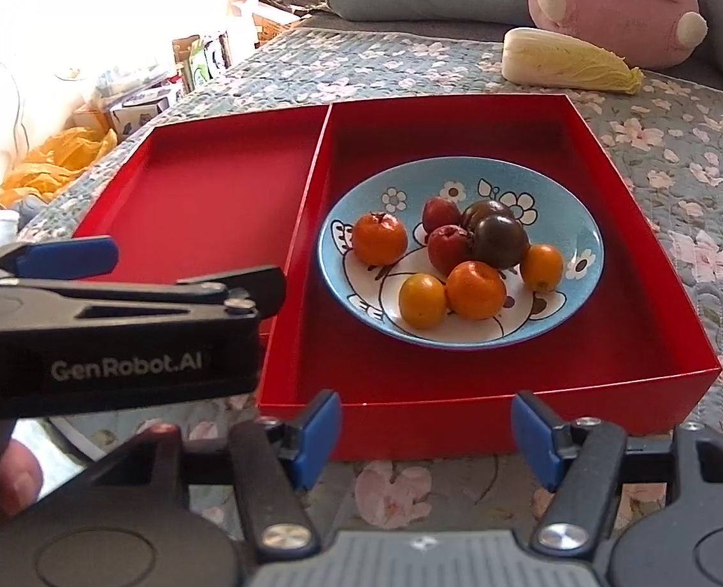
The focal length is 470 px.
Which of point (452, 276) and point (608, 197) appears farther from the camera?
point (608, 197)

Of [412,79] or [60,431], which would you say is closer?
[60,431]

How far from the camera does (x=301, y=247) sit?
12.27 inches

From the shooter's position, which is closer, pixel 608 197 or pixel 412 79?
pixel 608 197

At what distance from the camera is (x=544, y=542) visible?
0.178 feet

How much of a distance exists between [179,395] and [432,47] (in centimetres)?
77.5

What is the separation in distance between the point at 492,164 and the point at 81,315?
0.359 m

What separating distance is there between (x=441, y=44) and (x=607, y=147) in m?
0.408

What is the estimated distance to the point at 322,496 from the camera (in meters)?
0.244

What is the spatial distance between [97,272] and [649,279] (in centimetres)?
32.6

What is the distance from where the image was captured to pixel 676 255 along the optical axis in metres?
0.325

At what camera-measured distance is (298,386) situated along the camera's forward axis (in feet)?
0.929

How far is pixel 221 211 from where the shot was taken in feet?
1.423

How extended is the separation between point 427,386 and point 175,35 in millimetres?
1743

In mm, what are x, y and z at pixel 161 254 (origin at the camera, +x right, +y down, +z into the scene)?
(-182, -34, 402)

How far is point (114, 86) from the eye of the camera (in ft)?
3.940

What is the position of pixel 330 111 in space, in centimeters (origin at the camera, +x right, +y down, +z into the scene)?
(-3.2, -17.0, 42.3)

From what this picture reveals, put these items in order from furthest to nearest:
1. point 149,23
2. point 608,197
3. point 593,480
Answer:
point 149,23
point 608,197
point 593,480

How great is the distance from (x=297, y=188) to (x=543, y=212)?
0.227m

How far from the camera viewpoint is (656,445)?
0.079 m

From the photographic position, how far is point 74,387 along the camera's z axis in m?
0.087

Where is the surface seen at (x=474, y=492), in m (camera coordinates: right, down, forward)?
(0.058, 0.108, 0.234)

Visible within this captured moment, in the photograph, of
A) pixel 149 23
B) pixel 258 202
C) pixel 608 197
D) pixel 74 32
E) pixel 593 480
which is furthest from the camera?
pixel 149 23
